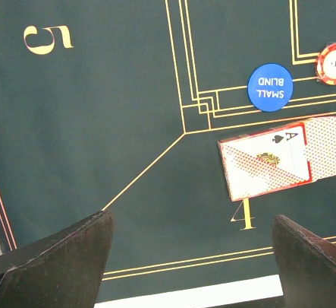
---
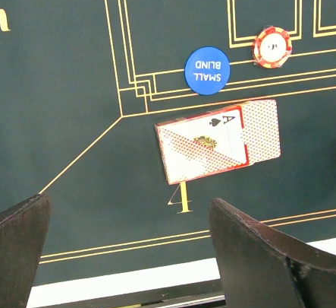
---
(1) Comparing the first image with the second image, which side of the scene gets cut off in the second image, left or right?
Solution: left
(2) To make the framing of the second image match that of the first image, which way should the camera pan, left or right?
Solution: left
